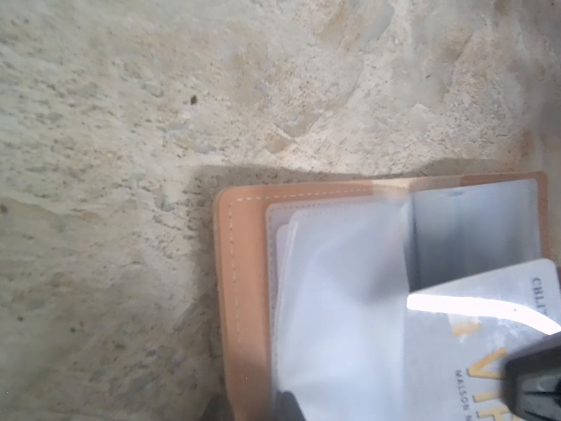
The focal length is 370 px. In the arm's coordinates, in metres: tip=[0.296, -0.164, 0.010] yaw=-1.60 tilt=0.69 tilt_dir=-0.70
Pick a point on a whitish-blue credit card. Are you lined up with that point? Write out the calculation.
Whitish-blue credit card: pixel (479, 399)
Going straight down, the gripper lands at: (243, 406)
Gap right in the image ≈ 0.083 m
Gap up in the image ≈ -0.012 m
Image right, in the arm's axes = (cos(yaw), sin(yaw)) = (cos(-1.60), sin(-1.60)) = (-0.029, -1.000)
Image up, in the arm's axes = (-sin(yaw), cos(yaw)) = (1.000, -0.029)
Move = gap right × image right + gap up × image up = 0.083 × (-0.029, -1.000) + (-0.012) × (1.000, -0.029) = (-0.014, -0.083) m
Goal = tip + move = (0.296, -0.164) + (-0.014, -0.083) = (0.282, -0.247) m
Length of the move = √((-0.014)² + (-0.083)²) = 0.084 m
Lined up (within 0.02 m)? 0.084 ≥ 0.02, so no
